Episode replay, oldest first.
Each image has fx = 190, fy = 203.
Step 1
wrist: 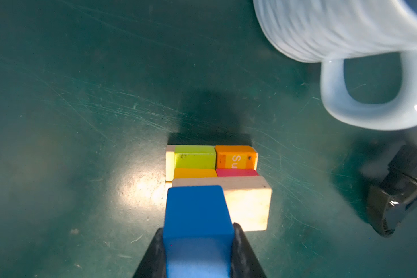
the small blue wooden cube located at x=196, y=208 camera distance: 96 mm
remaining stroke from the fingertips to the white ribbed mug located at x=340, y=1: 24 mm
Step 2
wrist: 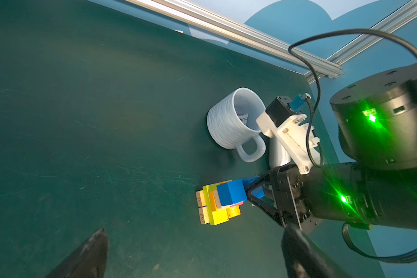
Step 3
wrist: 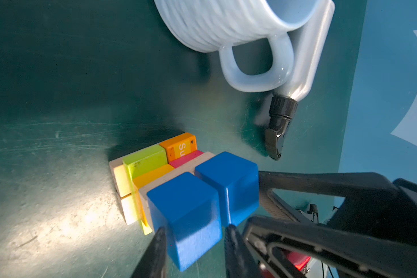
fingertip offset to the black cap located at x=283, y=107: right 109 mm; up 2 mm; forward 151 mm
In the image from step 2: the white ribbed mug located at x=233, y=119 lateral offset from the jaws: right 74 mm
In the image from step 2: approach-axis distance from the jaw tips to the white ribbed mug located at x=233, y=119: 256 mm
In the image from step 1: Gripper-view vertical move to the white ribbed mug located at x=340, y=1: up
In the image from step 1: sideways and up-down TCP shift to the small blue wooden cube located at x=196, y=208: right 2 mm; up 10 mm
